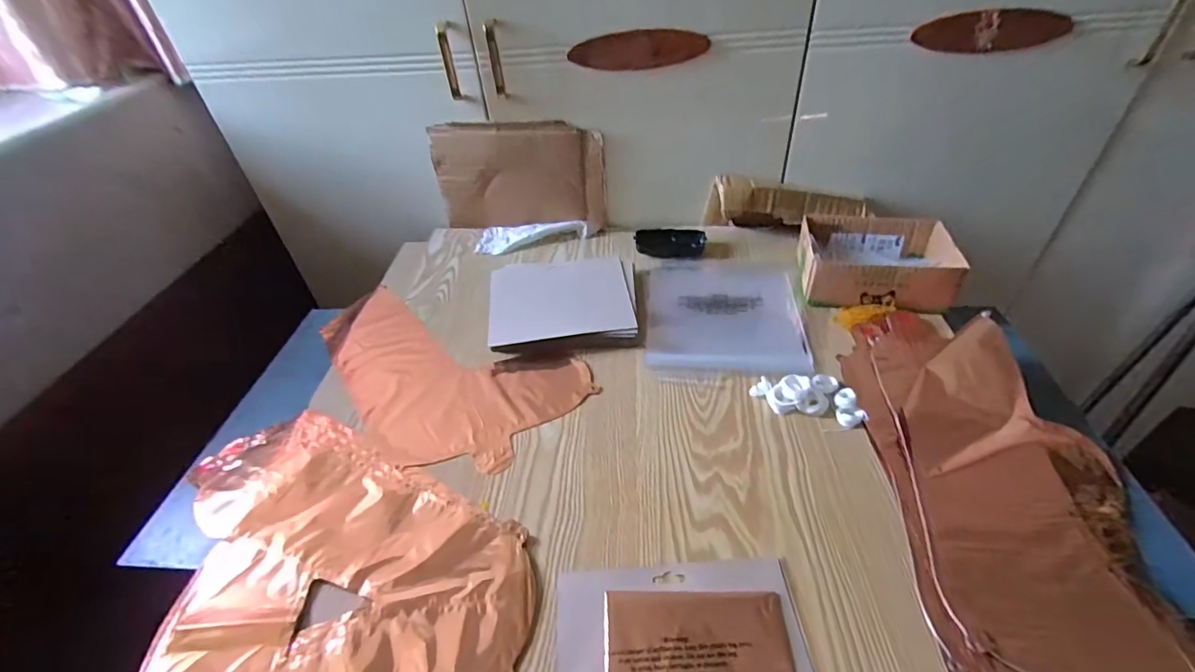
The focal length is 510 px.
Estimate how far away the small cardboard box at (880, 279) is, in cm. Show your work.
Edges: (798, 258), (969, 267)
Actual size ≈ 23.5 cm
Apparent size = √((969 − 798)² + (267 − 258)²) = 171 px
Depth = focal length × actual size / apparent size = 510 × 23.5 / 171 = 70.1 cm
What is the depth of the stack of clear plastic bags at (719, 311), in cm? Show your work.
Edges: (645, 321), (804, 325)
Actual size ≈ 21.4 cm
Apparent size = √((804 − 645)² + (325 − 321)²) = 159 px
Depth = focal length × actual size / apparent size = 510 × 21.4 / 159 = 68.6 cm
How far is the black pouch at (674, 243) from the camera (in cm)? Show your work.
Edges: (635, 243), (706, 243)
Actual size ≈ 11.6 cm
Apparent size = 706 − 635 = 71 px
Depth = focal length × actual size / apparent size = 510 × 11.6 / 71 = 83.3 cm
